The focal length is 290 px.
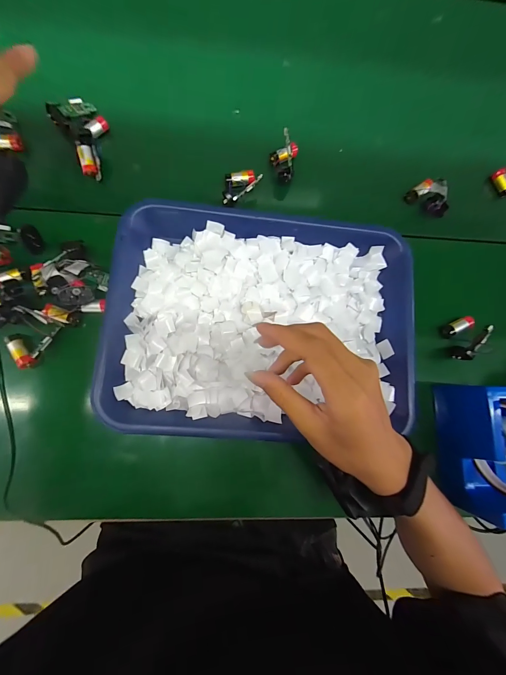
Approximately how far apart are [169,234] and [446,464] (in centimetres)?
41.2

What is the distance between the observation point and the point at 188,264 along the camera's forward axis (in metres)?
0.334

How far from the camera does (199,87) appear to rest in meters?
0.385

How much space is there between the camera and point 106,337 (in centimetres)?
29.7

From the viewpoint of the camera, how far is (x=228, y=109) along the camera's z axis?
15.68 inches

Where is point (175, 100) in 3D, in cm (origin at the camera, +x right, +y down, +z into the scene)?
(-10.4, -31.8, 38.6)

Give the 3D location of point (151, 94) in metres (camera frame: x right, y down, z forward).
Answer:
(-0.132, -0.317, 0.377)

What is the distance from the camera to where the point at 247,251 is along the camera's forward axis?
34.5 centimetres

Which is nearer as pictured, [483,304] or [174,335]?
[174,335]

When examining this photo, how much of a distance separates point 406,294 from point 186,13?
429 millimetres

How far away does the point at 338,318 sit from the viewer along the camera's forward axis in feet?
1.114

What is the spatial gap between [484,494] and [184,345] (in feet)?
1.112

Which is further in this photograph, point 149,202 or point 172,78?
point 172,78

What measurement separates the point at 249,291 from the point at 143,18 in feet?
1.157

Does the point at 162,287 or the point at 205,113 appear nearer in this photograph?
the point at 162,287

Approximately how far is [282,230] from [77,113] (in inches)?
11.48

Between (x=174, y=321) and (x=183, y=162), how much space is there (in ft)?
0.827

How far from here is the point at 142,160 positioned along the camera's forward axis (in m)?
0.397

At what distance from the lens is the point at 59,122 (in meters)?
0.347

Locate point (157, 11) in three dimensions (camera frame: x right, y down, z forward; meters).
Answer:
(-0.114, -0.388, 0.344)

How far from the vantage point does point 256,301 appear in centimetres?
33.5
